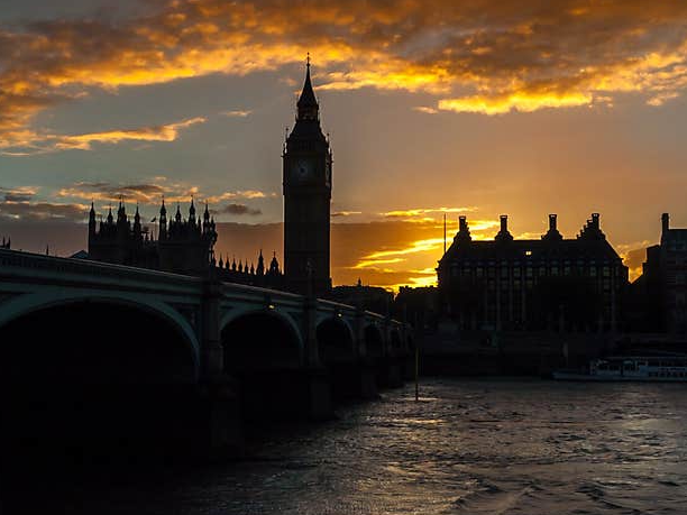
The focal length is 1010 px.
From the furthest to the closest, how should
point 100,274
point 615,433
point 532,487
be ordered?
point 615,433 → point 532,487 → point 100,274

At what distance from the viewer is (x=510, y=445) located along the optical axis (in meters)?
48.1

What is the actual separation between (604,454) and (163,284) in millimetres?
21433

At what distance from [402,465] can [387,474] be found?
282 centimetres

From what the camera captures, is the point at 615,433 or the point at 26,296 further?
the point at 615,433

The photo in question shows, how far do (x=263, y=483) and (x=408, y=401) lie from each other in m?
45.3

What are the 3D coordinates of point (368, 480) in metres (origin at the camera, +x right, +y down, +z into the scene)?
(0.93, 8.25, 37.16)

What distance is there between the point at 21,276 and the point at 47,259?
1.31m

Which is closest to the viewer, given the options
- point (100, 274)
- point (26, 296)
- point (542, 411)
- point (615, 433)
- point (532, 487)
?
point (26, 296)

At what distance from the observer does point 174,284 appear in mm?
37327

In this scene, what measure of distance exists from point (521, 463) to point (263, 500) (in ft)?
46.6

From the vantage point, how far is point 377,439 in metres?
51.3

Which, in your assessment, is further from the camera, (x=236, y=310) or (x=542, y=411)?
(x=542, y=411)

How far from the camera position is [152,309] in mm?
34562

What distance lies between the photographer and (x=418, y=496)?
3384 cm

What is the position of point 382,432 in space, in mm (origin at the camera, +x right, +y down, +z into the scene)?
(2098, 9518, 54714)

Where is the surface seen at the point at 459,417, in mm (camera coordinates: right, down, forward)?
(7329, 10143, 63781)

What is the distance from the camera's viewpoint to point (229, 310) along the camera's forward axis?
1743 inches

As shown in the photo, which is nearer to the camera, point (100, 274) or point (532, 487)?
point (100, 274)

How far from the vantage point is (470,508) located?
31.7 meters

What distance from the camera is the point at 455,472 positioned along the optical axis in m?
39.4

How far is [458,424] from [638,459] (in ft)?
56.0

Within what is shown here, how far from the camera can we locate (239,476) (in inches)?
1444
